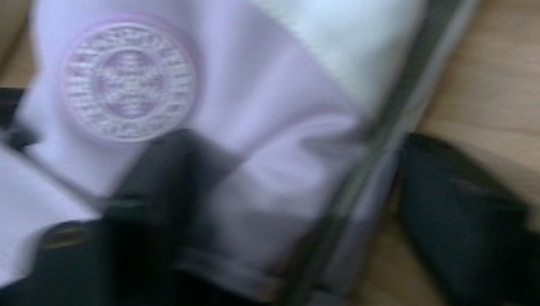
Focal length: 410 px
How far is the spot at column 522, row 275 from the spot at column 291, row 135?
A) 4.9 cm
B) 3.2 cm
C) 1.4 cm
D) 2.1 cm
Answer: A) 4.9 cm
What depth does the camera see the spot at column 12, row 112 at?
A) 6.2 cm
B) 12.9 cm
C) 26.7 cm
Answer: B) 12.9 cm
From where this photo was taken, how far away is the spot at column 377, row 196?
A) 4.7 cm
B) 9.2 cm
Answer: B) 9.2 cm
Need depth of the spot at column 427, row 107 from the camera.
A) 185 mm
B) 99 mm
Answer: B) 99 mm
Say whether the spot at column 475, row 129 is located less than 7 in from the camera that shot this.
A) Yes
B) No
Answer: A) Yes
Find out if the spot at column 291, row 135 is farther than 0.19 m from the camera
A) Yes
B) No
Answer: B) No
